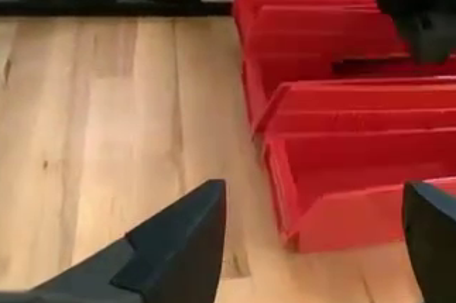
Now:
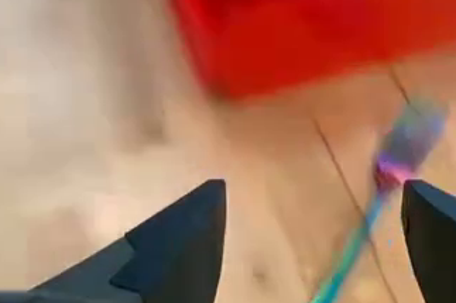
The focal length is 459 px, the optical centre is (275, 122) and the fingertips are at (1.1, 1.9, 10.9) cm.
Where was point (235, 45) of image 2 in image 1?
[319, 217]
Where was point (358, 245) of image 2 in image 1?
out of view
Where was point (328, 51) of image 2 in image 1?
[383, 227]
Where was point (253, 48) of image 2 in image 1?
[331, 219]
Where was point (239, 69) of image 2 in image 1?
[313, 233]
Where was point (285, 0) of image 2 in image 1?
[360, 190]
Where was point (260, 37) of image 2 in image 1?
[338, 213]
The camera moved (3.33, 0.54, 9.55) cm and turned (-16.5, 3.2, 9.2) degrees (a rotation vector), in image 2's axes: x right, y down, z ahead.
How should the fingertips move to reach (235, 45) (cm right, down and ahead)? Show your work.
In image 1: (319, 217)
Lens distortion: small
Corrected for the turn = (319, 217) rotated by (16.5, -3.2, -9.2) degrees = (296, 78)
Disparity in x = 296 - 235 = 61 px
Pixels from centre = 296 - 275 = 21 px
Depth = (focal length · move right - pixels from centre · move ahead) / disparity = (459 · 3.33 - 21 · 9.55) / 61 = (1528.47 - 200.55) / 61 = 1327.92 / 61 = 21.8 cm
Right of the camera = (x - centre x) · depth / focal length = (235 - 275) · 21.8 / 459 = -1.9 cm
Down from the camera = (y - centre y) · depth / focal length = (45 - 122) · 21.8 / 459 = -3.7 cm
Offset = (right, down, depth) - fingertips = (-1.9, -3.7, 21.8) - (1.1, 1.9, 10.9) = (-3.0, -5.6, 10.9) cm
Between the fingers? no
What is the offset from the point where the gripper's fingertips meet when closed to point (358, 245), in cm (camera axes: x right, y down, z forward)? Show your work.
In image 1: out of view, so can't triangulate
Estimated depth ≈ 24.9 cm
Right of the camera = (x - centre x) · depth / focal length = (358 - 275) · 24.9 / 459 = 4.5 cm
Down from the camera = (y - centre y) · depth / focal length = (245 - 122) · 24.9 / 459 = 6.7 cm
Offset = (right, down, depth) - fingertips = (4.5, 6.7, 24.9) - (1.1, 1.9, 10.9) = (3.4, 4.8, 14.0) cm
Between the fingers? no
